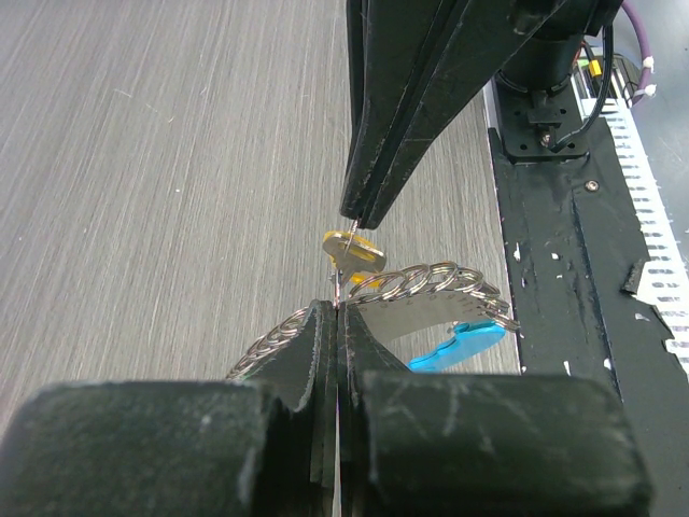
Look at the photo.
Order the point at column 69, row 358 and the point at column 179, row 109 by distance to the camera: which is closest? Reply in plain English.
Pretty sure it's the point at column 69, row 358.
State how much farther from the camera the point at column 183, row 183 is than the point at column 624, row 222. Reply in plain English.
2.5 inches behind.
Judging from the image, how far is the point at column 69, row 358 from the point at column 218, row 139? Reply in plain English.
The distance is about 9.2 inches.
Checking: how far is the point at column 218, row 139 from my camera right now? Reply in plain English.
Looks like 16.4 inches.
